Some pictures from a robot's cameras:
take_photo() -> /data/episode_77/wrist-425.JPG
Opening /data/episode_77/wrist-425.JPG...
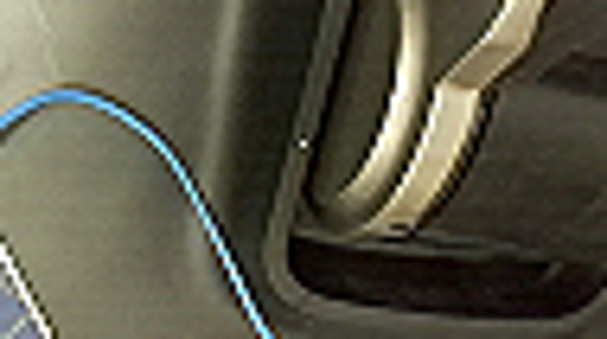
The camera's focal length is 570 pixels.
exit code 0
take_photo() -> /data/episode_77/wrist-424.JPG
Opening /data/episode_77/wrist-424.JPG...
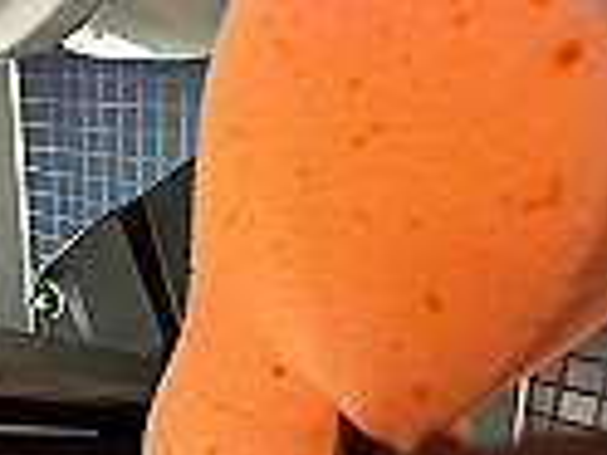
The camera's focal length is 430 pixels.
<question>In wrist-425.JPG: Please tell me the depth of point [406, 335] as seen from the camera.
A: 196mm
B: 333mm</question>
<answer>B</answer>
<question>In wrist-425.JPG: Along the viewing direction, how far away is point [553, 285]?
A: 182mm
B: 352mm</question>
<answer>B</answer>
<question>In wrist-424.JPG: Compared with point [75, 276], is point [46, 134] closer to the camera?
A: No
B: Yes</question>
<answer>A</answer>
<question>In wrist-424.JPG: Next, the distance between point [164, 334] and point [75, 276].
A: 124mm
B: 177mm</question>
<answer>B</answer>
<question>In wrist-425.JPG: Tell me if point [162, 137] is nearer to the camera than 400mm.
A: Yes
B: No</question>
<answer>A</answer>
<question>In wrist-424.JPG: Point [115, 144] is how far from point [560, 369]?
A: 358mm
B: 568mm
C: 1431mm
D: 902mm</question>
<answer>D</answer>
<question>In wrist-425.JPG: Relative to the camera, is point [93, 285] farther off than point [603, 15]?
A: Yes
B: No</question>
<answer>A</answer>
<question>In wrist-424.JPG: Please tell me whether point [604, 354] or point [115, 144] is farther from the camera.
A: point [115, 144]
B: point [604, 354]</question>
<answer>A</answer>
